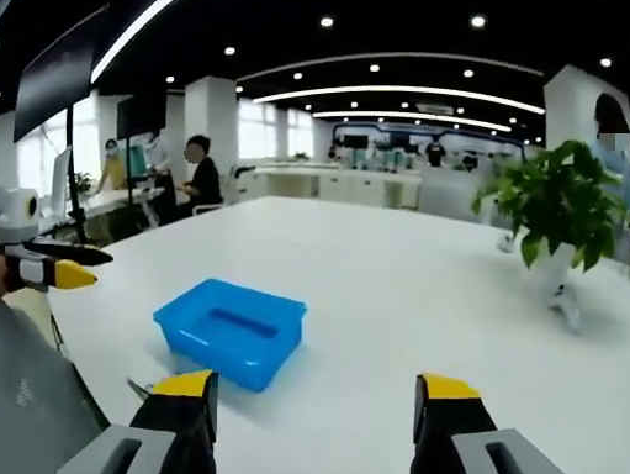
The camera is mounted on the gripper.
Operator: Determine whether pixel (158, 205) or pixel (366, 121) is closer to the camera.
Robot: Pixel (158, 205) is nearer.
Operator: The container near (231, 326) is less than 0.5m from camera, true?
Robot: yes
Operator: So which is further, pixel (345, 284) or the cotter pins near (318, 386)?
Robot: I'd need a view that shows the cotter pins, and this one doesn't.
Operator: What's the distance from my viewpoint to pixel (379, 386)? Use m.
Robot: Maybe 0.246m.
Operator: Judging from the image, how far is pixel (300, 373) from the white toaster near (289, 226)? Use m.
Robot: I can't spot any white toaster.
